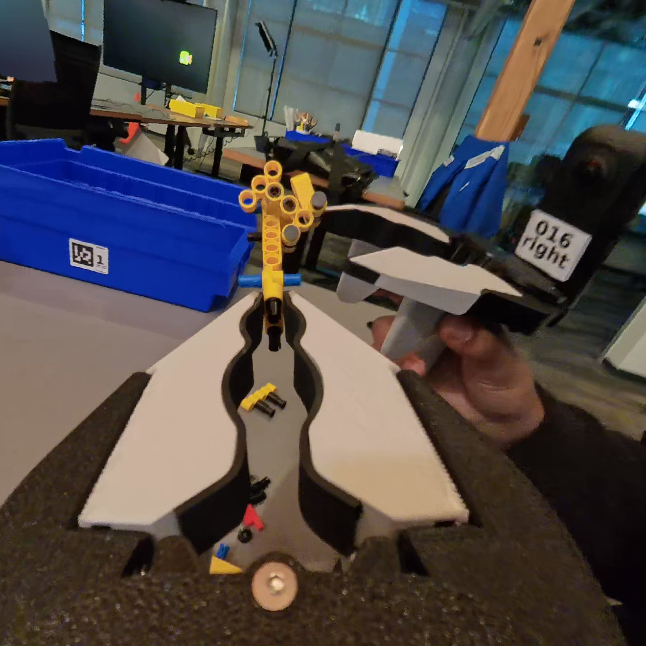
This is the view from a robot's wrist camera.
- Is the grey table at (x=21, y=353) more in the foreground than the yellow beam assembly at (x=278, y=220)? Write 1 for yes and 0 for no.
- 0
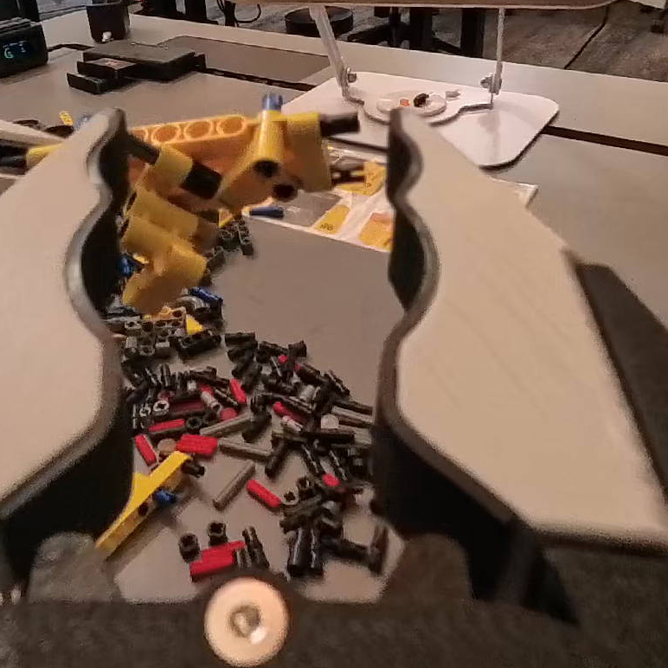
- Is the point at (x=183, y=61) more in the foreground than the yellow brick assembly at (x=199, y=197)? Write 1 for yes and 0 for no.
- 0
